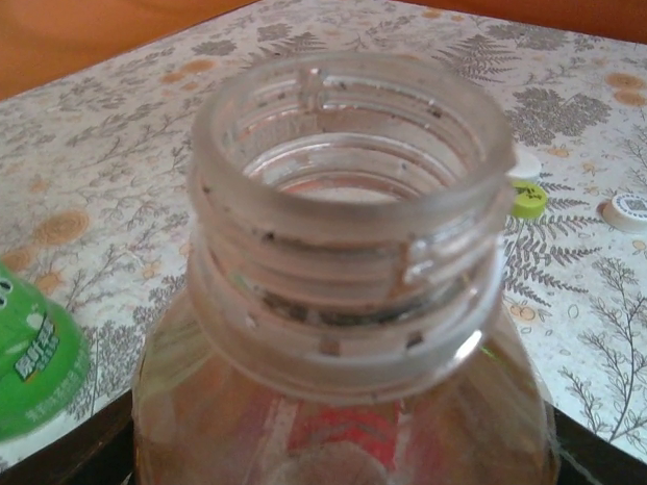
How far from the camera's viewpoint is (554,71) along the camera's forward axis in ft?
1.491

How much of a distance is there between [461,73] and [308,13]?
0.976ft

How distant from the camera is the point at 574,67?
461mm

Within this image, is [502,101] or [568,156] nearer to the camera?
[568,156]

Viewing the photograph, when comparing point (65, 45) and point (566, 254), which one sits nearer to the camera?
point (566, 254)

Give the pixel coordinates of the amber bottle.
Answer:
(351, 253)

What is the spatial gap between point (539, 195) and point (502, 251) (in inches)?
2.21

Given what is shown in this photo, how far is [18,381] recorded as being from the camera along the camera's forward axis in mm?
174

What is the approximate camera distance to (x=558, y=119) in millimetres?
383

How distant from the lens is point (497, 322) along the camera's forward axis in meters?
0.239

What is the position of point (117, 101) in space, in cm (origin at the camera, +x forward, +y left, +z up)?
(44.2, 22.7, 15.5)

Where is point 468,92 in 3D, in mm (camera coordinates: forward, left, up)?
(421, -150, 156)

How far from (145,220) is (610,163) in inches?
14.68

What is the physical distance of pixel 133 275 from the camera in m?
0.265

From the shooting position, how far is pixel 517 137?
1.193 feet

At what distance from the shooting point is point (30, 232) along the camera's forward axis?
0.297m

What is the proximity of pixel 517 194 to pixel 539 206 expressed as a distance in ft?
0.059

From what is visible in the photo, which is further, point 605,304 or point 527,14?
point 527,14
